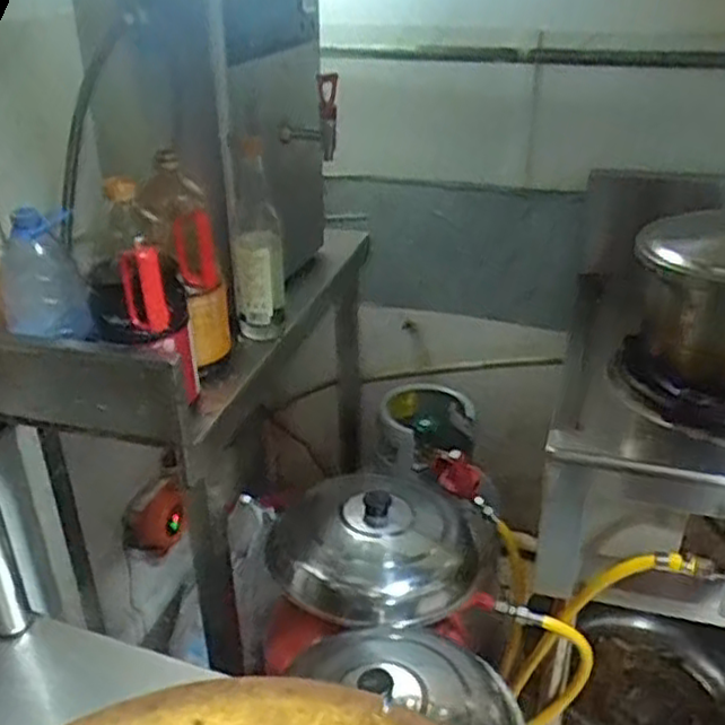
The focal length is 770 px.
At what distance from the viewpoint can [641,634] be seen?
1.609 meters

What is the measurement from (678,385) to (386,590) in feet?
1.589

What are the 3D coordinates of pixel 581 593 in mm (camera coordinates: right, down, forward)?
(298, 315, 1052)

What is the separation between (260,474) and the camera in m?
1.927

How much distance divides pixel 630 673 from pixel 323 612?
0.873 meters

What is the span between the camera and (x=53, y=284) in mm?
896

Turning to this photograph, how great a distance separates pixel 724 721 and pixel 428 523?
2.745 feet

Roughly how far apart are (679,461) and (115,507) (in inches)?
37.26

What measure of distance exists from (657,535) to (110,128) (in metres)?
0.945

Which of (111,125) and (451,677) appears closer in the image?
(451,677)

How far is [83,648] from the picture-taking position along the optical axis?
708 mm

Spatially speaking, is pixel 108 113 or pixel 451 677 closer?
pixel 451 677

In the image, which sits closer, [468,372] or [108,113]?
[108,113]

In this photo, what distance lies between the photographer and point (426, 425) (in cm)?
140.5

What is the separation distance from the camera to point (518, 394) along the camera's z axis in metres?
1.723

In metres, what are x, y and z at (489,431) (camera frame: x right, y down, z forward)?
(0.304, 0.166, 1.847)

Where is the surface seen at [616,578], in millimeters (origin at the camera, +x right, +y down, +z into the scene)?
(331, 282, 1007)

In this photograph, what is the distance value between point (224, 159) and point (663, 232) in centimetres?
61.9

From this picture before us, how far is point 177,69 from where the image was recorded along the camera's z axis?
1017mm

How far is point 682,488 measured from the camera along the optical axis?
913 millimetres

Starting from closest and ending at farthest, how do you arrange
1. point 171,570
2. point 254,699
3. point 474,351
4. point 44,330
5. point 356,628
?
point 254,699, point 44,330, point 356,628, point 171,570, point 474,351

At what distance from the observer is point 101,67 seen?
41.51 inches

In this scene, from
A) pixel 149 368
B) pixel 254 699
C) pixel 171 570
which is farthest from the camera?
pixel 171 570
